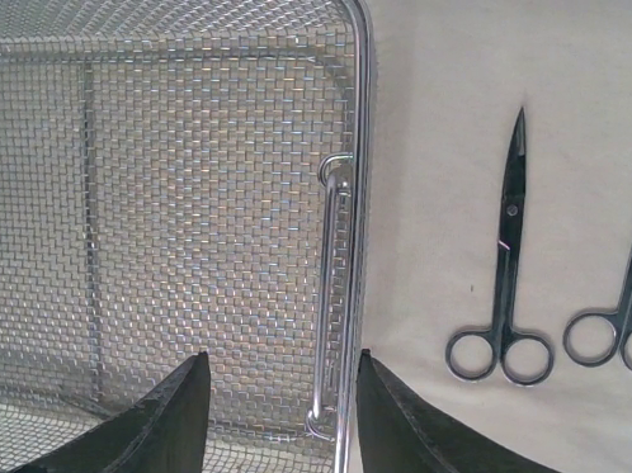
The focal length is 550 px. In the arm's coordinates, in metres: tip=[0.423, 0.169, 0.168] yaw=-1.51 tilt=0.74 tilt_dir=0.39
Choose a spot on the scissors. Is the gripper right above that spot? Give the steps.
Scissors: pixel (625, 317)
Where the gripper would land: (340, 306)
Offset right in the picture ≈ 0.127 m
Offset up in the picture ≈ -0.012 m
Picture right, in the arm's axes = (cos(yaw), sin(yaw)) = (cos(-1.51), sin(-1.51)) = (0.061, -0.998)
Picture up, in the arm's axes = (-sin(yaw), cos(yaw)) = (0.998, 0.061)
Move = offset right × picture right + offset up × picture up = 0.127 × (0.061, -0.998) + (-0.012) × (0.998, 0.061) = (-0.004, -0.127) m
New position = tip + move = (0.423, 0.169) + (-0.004, -0.127) = (0.419, 0.042) m
Distance to move = √((-0.004)² + (-0.127)²) = 0.127 m
Lined up (within 0.02 m)? 0.127 ≥ 0.02, so no
